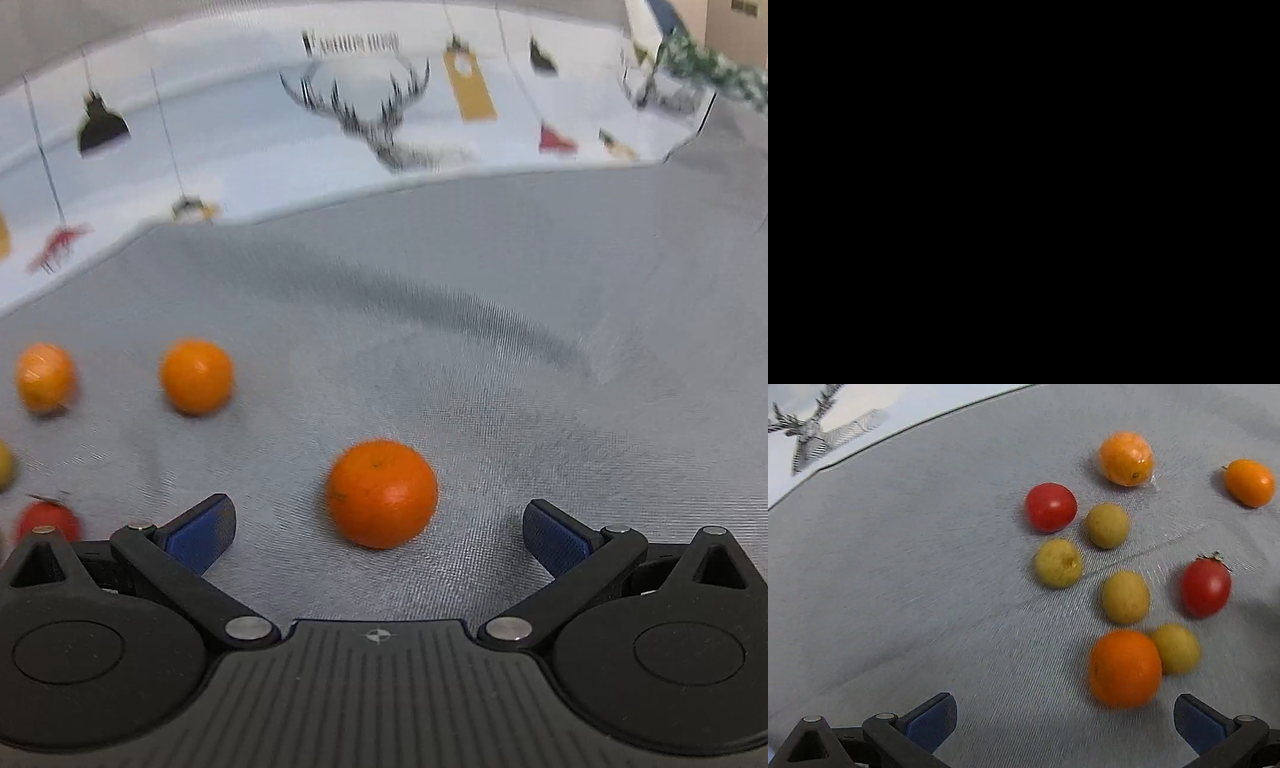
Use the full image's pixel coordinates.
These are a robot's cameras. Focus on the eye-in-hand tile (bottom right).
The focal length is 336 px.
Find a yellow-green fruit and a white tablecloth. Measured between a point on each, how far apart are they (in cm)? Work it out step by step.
Yellow-green fruit: pixel (1176, 648), depth ≈ 15.8 cm
White tablecloth: pixel (853, 397), depth ≈ 26.3 cm
Gap across the image ≈ 40.4 cm
Depth gap = 26.3 - 15.8 = 10.5 cm
Straight-line distance = √(gap across the image² + depth gap²) = √(40.4² + 10.5²) = 41.7 cm
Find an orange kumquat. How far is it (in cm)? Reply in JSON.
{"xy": [1125, 669], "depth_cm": 14.5}
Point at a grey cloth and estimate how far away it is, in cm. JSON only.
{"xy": [876, 585], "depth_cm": 19.0}
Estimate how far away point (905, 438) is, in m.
0.240
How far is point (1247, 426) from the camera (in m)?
0.242
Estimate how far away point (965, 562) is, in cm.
19.5
